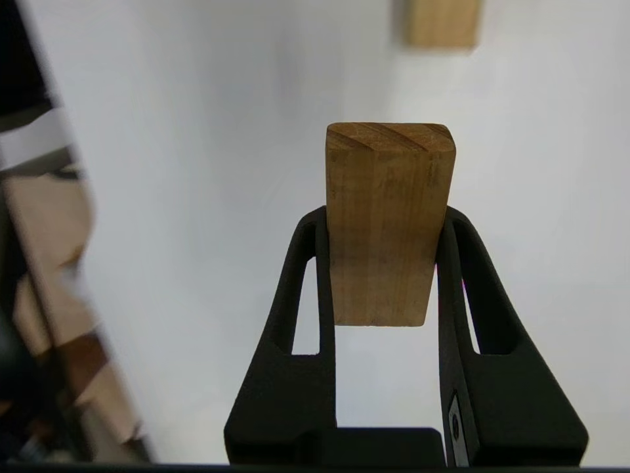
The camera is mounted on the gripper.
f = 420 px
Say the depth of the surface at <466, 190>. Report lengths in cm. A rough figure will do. 29 centimeters.
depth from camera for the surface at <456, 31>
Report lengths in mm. 228 millimeters.
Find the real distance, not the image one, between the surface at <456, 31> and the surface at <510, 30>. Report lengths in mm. 40 millimeters.
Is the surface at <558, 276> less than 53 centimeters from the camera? Yes.
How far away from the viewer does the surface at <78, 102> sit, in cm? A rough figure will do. 26 centimeters.
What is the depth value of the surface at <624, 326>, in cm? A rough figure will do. 34 centimeters.
